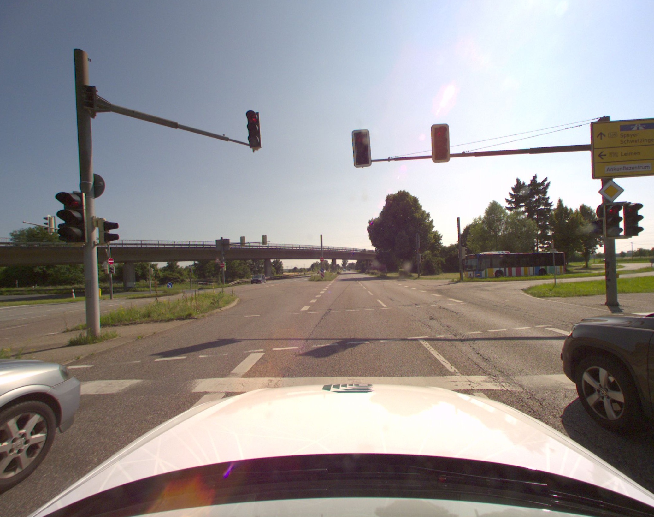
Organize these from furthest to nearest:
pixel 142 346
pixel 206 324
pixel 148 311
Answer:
pixel 148 311, pixel 206 324, pixel 142 346

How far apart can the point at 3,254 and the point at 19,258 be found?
1.47 metres

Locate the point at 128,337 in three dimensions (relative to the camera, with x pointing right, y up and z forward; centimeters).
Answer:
(-480, -190, 765)

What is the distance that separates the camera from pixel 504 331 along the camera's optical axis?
6853 mm

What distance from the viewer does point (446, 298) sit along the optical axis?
14285mm

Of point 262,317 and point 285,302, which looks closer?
point 262,317

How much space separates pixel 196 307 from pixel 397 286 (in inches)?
680

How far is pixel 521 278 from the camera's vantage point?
28.8m

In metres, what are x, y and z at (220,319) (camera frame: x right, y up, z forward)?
(-3.44, -1.96, 10.05)

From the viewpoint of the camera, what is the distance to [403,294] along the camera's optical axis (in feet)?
58.1

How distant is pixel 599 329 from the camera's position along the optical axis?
2.71 meters

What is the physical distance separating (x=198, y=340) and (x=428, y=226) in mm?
48516

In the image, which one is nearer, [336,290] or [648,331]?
[648,331]

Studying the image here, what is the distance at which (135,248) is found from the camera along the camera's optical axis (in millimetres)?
48502

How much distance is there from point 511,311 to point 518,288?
11.3 meters

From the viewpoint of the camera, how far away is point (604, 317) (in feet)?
9.33

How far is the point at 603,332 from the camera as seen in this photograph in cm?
270

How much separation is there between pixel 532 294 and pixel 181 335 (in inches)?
628

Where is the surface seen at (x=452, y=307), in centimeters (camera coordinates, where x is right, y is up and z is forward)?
(472, -182, 1116)

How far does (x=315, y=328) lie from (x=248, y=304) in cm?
731

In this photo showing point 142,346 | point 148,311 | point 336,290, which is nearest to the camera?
point 142,346

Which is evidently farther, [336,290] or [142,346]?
[336,290]

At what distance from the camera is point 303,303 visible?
45.9ft
